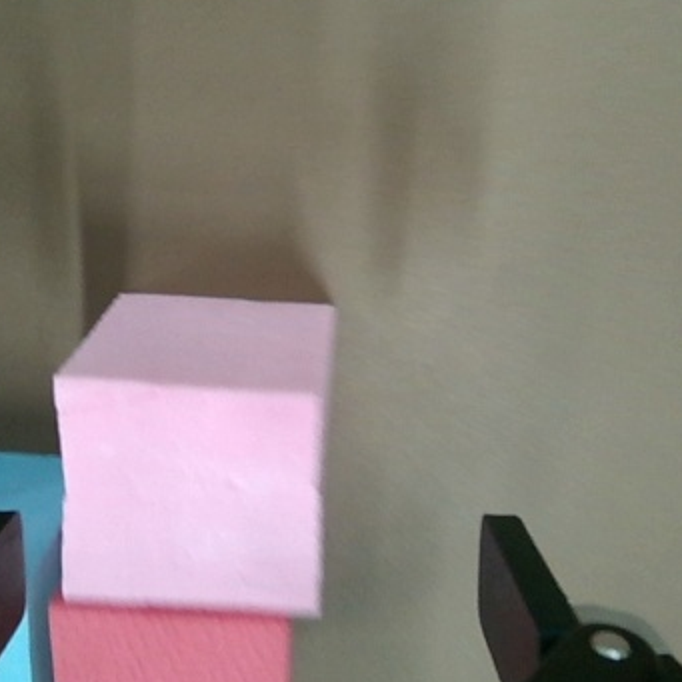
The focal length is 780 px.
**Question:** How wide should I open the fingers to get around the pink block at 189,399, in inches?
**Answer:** Around 2.3 in

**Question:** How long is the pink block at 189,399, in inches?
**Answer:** Around 3.2 in

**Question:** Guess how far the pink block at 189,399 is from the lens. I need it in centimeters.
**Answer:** Around 16.6 cm

